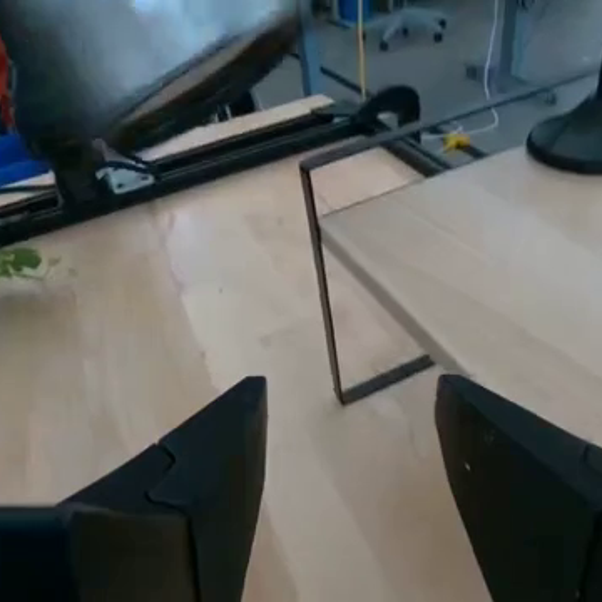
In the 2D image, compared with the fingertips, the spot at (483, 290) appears higher.
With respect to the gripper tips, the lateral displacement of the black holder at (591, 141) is 14 cm right.
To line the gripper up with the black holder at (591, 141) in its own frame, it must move 4 cm up.
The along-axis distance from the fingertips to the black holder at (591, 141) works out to 20 cm.
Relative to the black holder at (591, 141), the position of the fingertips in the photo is lower.
